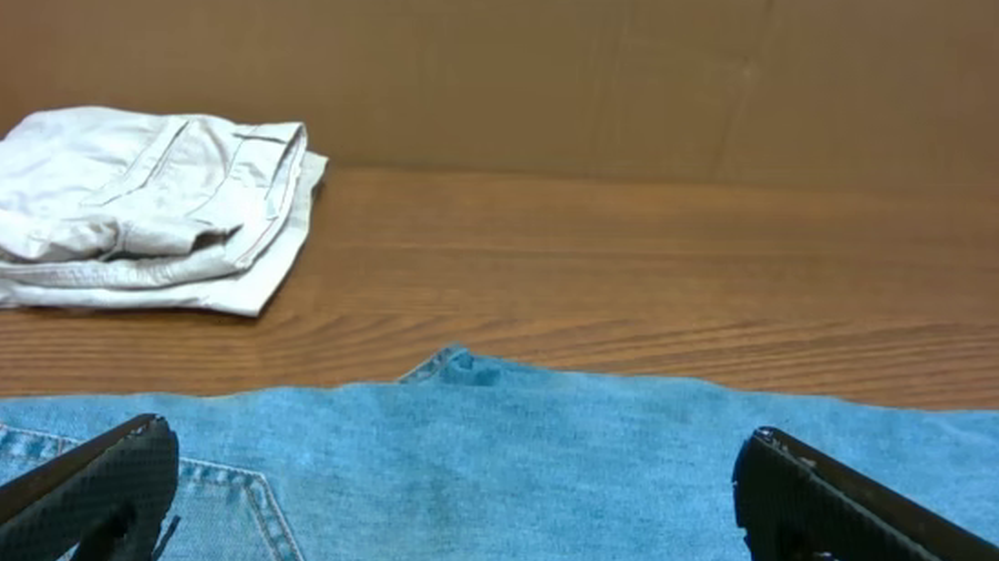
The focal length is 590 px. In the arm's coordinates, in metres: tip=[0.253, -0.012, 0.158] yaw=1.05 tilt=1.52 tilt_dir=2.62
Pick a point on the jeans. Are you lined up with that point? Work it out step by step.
Jeans: pixel (489, 463)
Spot straight below the gripper: below the image
Gap right in the image ≈ 0.032 m
Gap up in the image ≈ 0.141 m
Image right, in the arm's axes = (cos(yaw), sin(yaw)) = (cos(1.05), sin(1.05)) = (0.498, 0.867)
Image up, in the arm's axes = (-sin(yaw), cos(yaw)) = (-0.867, 0.498)
Move = gap right × image right + gap up × image up = 0.032 × (0.498, 0.867) + 0.141 × (-0.867, 0.498) = (-0.106, 0.098) m
Target = tip + move = (0.253, -0.012) + (-0.106, 0.098) = (0.147, 0.086) m
Length of the move = √((-0.106)² + 0.098²) = 0.144 m
Lined up (within 0.02 m)? 0.144 ≥ 0.02, so no
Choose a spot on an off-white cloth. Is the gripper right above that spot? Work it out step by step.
Off-white cloth: pixel (121, 208)
Spot straight below the gripper: below the image
Gap right in the image ≈ -0.230 m
Gap up in the image ≈ 0.308 m
Image right, in the arm's axes = (cos(yaw), sin(yaw)) = (cos(1.05), sin(1.05)) = (0.498, 0.867)
Image up, in the arm's axes = (-sin(yaw), cos(yaw)) = (-0.867, 0.498)
Move = gap right × image right + gap up × image up = -0.230 × (0.498, 0.867) + 0.308 × (-0.867, 0.498) = (-0.382, -0.046) m
Target = tip + move = (0.253, -0.012) + (-0.382, -0.046) = (-0.129, -0.058) m
Length of the move = √((-0.382)² + (-0.046)²) = 0.385 m
Lined up (within 0.02 m)? 0.385 ≥ 0.02, so no
